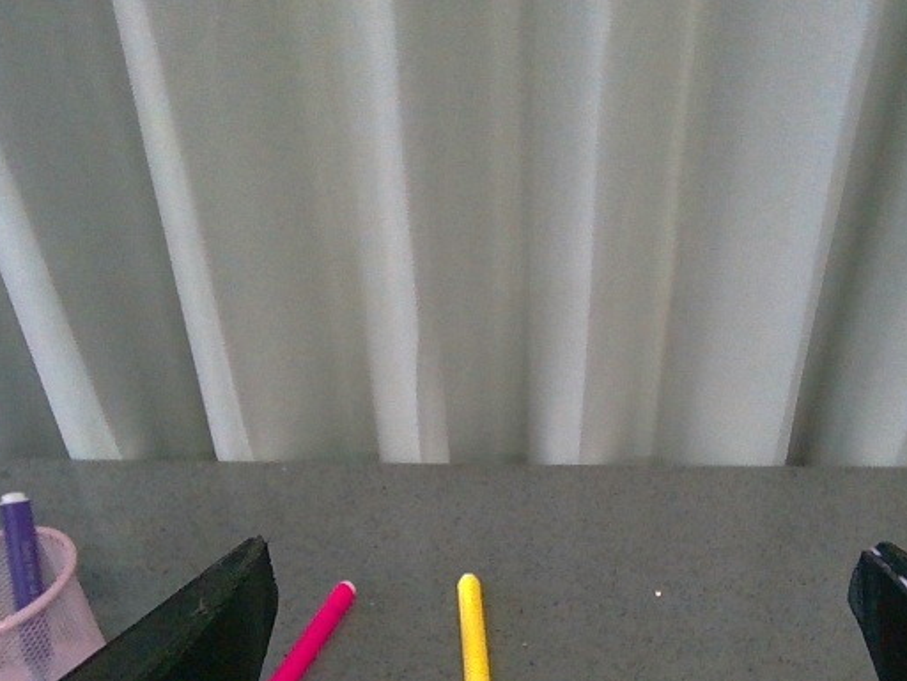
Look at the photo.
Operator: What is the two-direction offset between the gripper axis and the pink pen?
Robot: left by 5.4 inches, then down by 11.3 inches
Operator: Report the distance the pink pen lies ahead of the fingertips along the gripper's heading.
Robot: 8.2 inches
